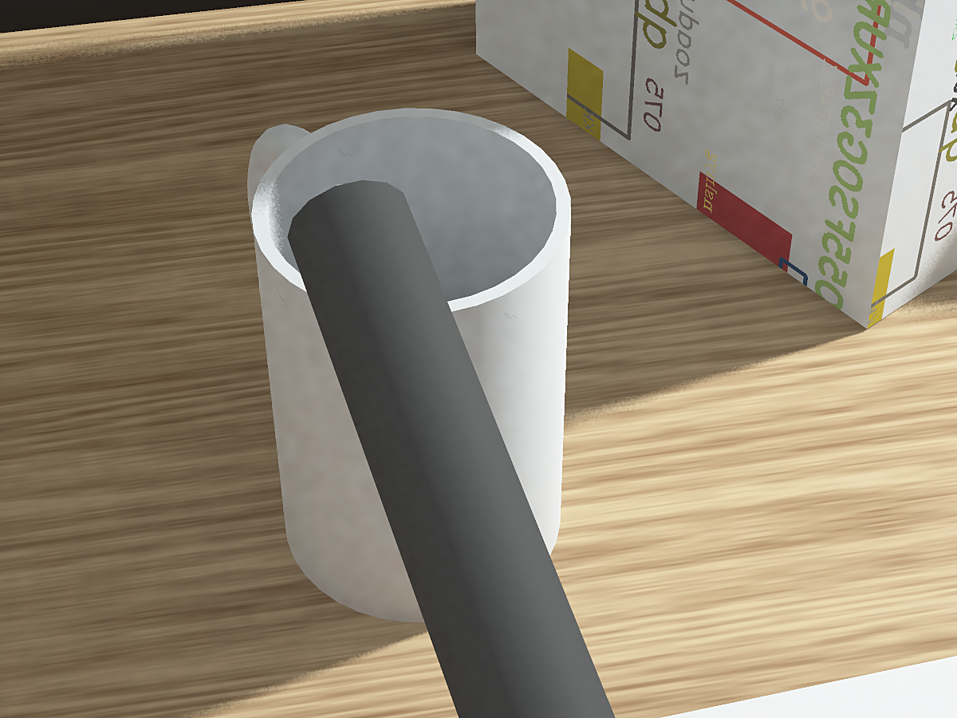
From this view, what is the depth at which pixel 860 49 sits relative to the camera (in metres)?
0.484

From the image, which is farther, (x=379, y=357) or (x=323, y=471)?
(x=323, y=471)

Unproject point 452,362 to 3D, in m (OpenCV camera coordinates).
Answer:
(-0.004, 0.001, 0.327)

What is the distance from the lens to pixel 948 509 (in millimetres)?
489

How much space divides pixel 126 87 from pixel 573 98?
0.134m

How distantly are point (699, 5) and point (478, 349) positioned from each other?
0.514 feet

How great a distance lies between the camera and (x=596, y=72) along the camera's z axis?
1.881 feet

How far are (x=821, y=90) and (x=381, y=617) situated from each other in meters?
0.168

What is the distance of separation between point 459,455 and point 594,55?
0.277 m

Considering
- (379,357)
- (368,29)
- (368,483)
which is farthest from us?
(368,29)

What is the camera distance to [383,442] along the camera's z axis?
32.0 cm

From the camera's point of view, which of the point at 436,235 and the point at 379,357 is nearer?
the point at 379,357

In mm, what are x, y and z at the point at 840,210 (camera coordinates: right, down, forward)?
(92, -38, 518)

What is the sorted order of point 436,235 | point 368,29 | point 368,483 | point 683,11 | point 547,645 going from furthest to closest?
point 368,29 → point 683,11 → point 436,235 → point 368,483 → point 547,645

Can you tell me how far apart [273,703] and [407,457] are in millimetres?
150

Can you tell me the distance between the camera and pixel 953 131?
0.503m

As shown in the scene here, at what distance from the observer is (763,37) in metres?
0.510

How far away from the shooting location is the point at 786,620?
1.525ft

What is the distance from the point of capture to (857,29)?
0.482 m

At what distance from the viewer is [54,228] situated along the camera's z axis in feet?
1.848

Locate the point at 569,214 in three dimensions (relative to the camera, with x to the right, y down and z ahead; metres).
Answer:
(0.019, -0.030, 0.419)

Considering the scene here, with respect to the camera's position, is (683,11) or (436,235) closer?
(436,235)
